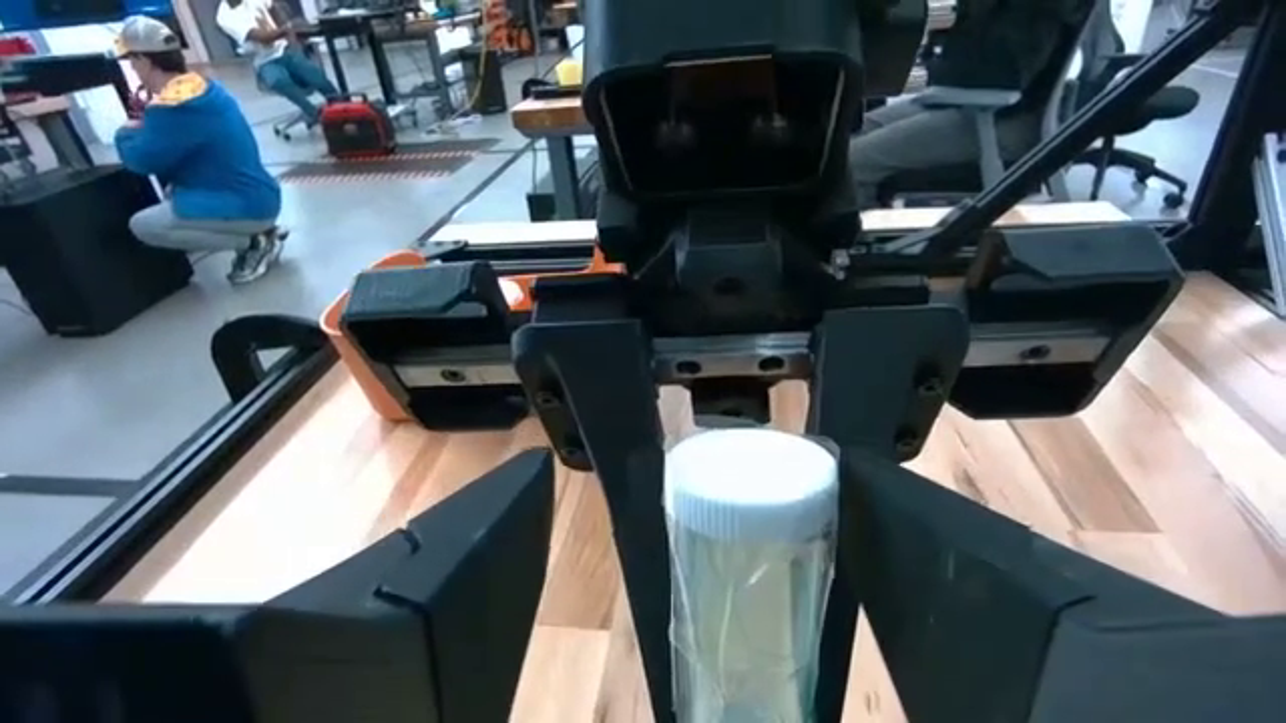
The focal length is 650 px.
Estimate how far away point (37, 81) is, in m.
2.911
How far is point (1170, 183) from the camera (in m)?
2.767
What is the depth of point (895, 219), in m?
0.643
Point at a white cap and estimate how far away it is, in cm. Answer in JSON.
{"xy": [752, 478], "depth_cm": 9.3}
